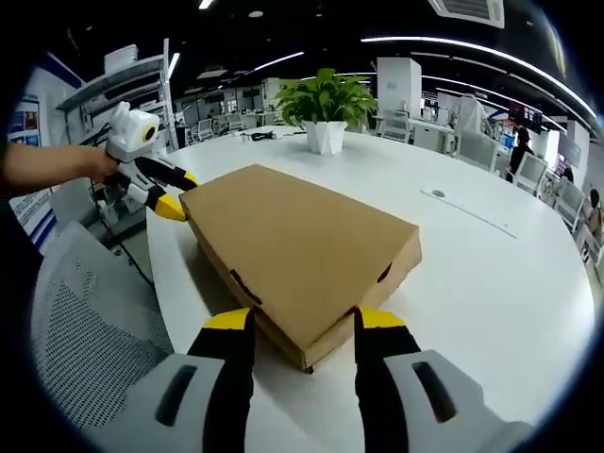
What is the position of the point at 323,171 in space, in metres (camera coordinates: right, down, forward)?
(0.058, -0.153, 0.565)

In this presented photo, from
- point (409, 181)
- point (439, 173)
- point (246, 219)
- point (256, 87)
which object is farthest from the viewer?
point (256, 87)

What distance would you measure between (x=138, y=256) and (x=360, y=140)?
203.2 cm

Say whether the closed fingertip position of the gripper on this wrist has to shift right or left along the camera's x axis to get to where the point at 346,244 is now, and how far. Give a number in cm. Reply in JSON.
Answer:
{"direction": "right", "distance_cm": 2.2}

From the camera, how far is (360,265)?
13.2 centimetres

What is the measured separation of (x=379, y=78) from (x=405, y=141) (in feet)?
10.749

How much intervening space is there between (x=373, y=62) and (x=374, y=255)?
21.975ft

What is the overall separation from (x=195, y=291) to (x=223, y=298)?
0.046 m

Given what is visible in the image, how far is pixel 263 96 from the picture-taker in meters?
5.728

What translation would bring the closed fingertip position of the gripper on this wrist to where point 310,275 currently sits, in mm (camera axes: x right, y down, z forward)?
(-6, -21, 1)

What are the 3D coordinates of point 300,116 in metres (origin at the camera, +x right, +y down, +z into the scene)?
(-0.009, -0.396, 0.661)

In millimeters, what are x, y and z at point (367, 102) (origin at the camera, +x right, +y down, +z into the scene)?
(236, -446, 606)

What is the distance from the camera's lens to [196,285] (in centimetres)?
24.1

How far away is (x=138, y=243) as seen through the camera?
1543 millimetres

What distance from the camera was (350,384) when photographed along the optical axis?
0.135 m

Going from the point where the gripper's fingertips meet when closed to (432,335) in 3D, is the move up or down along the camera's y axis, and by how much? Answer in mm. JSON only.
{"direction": "down", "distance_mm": 68}

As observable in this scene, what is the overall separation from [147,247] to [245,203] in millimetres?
1939

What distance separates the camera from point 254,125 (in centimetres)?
542.7

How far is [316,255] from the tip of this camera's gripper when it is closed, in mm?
36

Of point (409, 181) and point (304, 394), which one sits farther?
point (409, 181)

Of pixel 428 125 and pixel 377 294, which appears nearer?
pixel 377 294

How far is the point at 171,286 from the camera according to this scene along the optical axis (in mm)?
236

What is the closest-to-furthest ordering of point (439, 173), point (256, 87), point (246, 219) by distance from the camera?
point (246, 219) → point (439, 173) → point (256, 87)

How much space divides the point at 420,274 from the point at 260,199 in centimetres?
23.1

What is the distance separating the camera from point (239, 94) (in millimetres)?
5651

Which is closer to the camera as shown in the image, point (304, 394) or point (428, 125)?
point (304, 394)

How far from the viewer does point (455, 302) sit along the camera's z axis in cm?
18.6
